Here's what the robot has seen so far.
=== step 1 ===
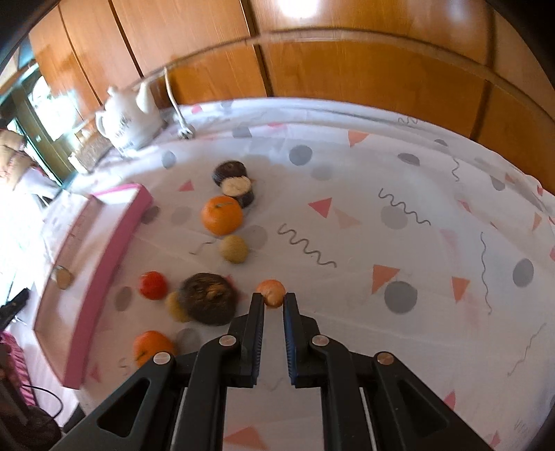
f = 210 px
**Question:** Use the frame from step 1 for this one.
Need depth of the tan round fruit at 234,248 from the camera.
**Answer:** 191 millimetres

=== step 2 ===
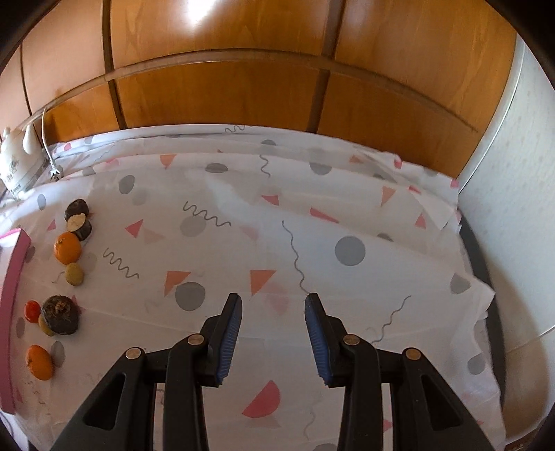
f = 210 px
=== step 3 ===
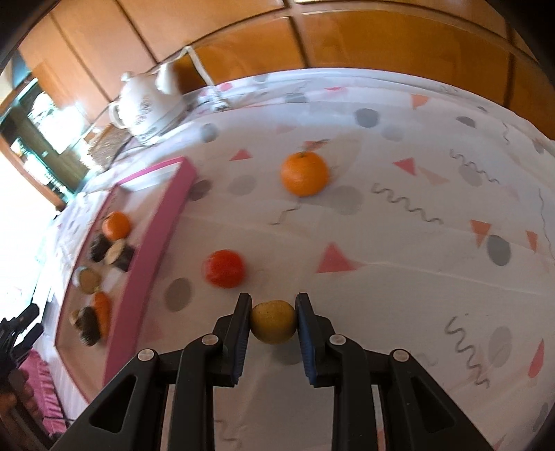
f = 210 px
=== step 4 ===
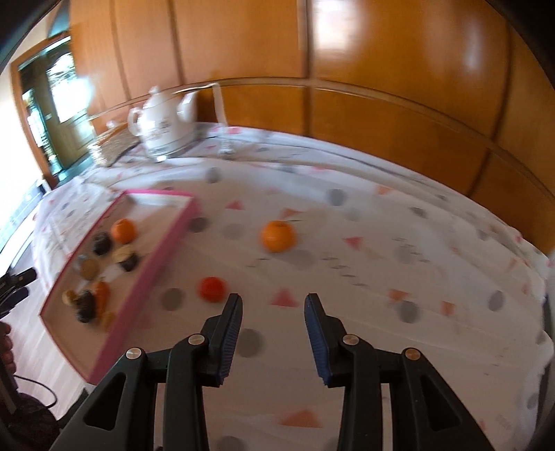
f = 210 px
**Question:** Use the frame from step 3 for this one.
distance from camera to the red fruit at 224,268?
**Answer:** 148 millimetres

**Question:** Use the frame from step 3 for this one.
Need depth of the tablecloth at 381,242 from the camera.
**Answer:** 145 millimetres

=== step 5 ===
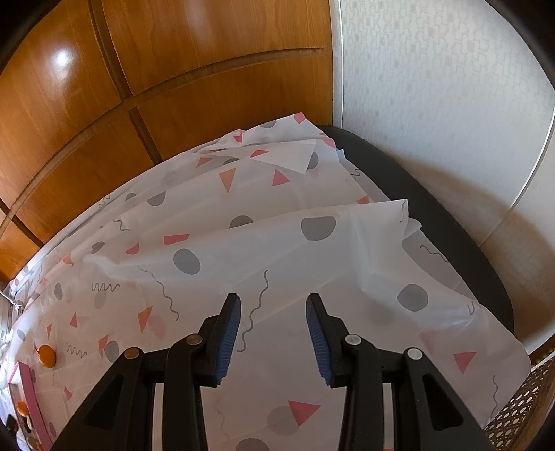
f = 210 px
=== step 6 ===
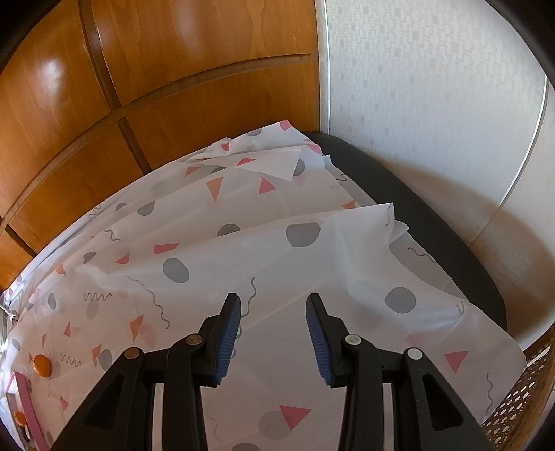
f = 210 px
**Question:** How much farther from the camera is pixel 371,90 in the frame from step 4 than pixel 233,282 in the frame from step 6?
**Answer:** 84 millimetres

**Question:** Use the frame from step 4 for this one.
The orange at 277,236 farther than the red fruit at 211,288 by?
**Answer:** 36 millimetres

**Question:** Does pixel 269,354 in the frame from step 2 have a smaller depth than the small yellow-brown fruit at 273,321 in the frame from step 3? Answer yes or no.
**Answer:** no

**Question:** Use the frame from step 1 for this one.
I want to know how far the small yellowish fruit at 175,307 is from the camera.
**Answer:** 165 millimetres

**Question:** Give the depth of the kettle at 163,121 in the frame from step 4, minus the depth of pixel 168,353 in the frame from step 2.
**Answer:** 336 millimetres

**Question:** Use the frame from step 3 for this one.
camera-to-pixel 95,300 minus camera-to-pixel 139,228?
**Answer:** -63 millimetres

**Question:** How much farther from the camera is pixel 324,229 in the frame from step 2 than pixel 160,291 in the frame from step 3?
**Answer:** 32 millimetres

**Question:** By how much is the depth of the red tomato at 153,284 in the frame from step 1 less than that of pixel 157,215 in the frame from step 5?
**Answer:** 87 millimetres

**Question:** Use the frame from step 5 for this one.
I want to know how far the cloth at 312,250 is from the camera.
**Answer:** 192 millimetres

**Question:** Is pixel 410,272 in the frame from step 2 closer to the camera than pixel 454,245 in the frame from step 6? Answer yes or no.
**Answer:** yes

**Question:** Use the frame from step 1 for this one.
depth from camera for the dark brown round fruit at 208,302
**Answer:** 155 millimetres

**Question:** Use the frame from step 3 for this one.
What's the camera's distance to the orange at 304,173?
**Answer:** 164 millimetres

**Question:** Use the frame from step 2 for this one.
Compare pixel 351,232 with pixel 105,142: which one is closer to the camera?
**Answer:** pixel 351,232

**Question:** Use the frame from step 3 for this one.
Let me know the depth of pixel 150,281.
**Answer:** 183 millimetres

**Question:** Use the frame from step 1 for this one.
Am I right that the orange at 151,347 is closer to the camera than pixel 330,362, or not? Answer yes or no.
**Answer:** no

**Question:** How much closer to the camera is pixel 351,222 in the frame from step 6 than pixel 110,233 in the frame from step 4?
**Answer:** 122 millimetres

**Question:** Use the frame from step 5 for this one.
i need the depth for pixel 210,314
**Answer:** 204 millimetres

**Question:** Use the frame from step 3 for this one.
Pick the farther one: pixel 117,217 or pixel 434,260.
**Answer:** pixel 117,217

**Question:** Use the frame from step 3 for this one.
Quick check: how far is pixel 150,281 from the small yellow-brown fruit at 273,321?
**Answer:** 143 millimetres

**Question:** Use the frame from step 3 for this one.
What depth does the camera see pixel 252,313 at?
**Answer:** 109 millimetres

